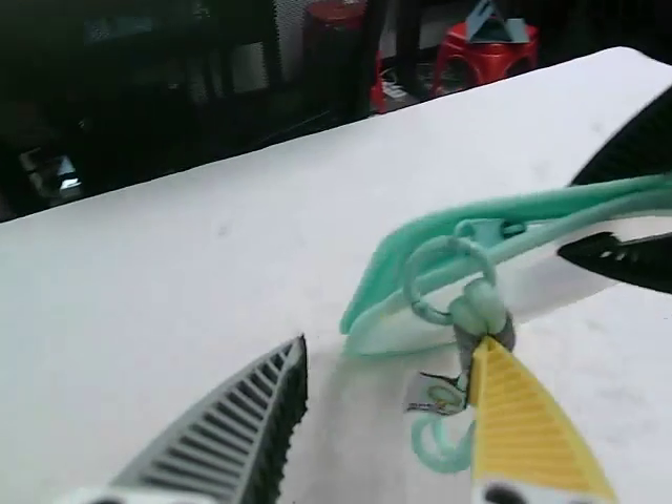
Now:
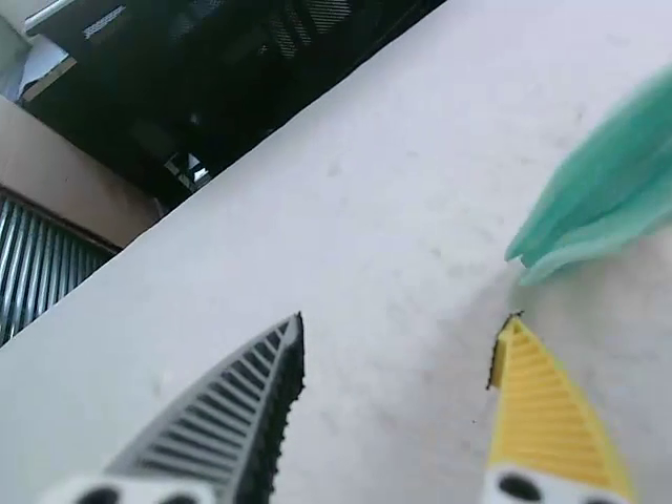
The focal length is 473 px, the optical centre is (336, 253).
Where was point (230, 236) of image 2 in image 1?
[88, 257]
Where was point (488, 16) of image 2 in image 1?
[383, 136]
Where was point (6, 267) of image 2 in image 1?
out of view
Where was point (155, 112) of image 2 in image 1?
[39, 105]
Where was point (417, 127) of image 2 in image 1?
[305, 208]
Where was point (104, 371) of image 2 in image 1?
out of view
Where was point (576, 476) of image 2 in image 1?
on the gripper
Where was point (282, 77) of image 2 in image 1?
[187, 117]
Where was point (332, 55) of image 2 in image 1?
[240, 115]
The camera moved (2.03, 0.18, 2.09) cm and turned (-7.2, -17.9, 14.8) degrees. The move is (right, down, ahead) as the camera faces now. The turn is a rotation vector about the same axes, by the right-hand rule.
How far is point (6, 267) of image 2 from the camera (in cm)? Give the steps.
Match in image 1: out of view, so can't triangulate
Depth by eye ≈ 83.4 cm
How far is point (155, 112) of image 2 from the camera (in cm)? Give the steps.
Match in image 1: (39, 105)
Lens distortion: small
With the camera's turn undone = (39, 105) rotated by (7.2, 17.9, -14.8) degrees = (178, 119)
Shift in x = 178 - 155 = 23 px
Pixels from centre = 178 - 336 = -158 px
Depth = (focal length · move right - pixels from centre · move ahead) / shift = (473 · 2.03 - (-158) · 2.09) / 23 = (960.19 - (-330.22)) / 23 = 1290.41 / 23 = 56.1 cm
